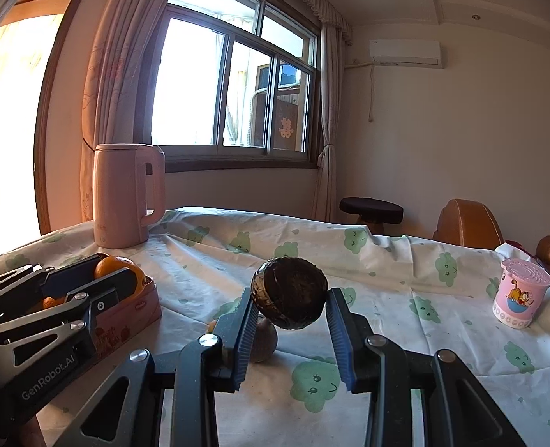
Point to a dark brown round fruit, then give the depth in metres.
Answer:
[289,293], 0.101 metres

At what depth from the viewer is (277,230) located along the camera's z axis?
1.456 ft

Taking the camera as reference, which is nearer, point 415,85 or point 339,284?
point 339,284

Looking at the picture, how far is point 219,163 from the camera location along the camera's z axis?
146.9 centimetres

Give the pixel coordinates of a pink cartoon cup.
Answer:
[521,297]

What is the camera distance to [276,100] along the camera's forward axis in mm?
1824

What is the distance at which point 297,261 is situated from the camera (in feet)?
0.381

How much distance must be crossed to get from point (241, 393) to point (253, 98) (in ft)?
6.344

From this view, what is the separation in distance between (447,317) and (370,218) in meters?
1.773

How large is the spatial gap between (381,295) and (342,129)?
2468 millimetres

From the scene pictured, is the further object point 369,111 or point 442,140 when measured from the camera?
point 369,111

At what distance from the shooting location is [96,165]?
1.266 feet

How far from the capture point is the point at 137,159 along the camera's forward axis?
1.361 feet

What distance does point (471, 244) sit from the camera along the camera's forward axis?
87.8 centimetres

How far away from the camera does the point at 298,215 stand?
226.2cm

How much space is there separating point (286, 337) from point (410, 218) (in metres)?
2.351

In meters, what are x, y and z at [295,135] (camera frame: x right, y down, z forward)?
(0.193, -0.864, 2.239)

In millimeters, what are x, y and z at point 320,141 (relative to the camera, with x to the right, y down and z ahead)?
(452, -839, 2303)
